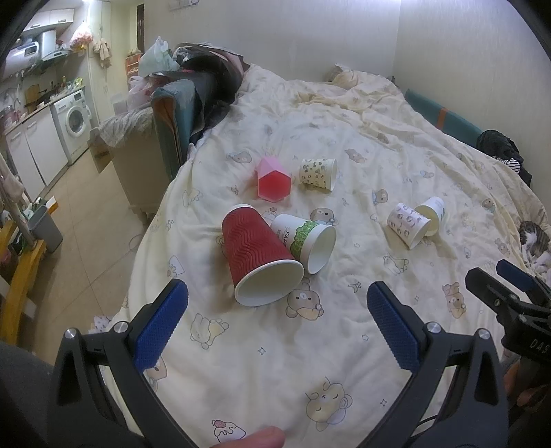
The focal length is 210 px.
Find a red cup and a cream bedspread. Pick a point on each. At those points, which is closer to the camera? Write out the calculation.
Red cup: pixel (264, 271), depth ≈ 21.8 cm
Cream bedspread: pixel (236, 369), depth ≈ 17.8 cm
Compare the depths: 17.8 < 21.8
Answer: cream bedspread
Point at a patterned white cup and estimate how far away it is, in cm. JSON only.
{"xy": [410, 224], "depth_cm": 32.3}
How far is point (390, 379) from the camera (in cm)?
17.7
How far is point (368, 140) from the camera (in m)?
0.679
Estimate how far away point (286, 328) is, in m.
0.231
